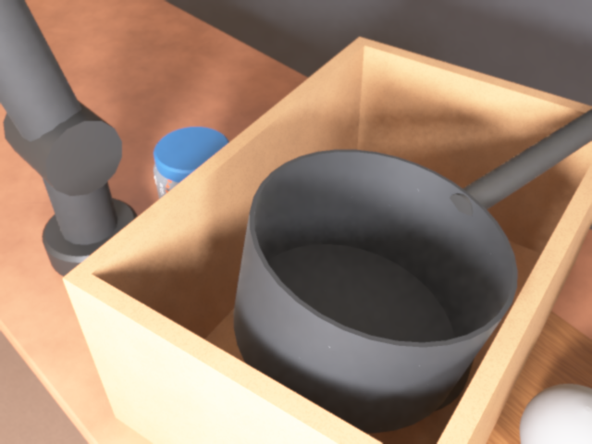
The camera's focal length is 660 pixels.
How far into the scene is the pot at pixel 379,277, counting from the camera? From the viewpoint of this photo, the pot at pixel 379,277 is 508 mm away.
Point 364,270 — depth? The distance from the camera to point 364,270 is 510 mm.
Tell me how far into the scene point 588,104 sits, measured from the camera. The camera is separated from point 588,104 by 823 mm.
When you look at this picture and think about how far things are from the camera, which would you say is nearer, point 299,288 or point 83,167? Weighing point 299,288 against point 83,167 for camera distance, the nearer is point 299,288.
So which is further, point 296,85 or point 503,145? Of point 296,85 and point 503,145, the one with the larger depth is point 296,85.
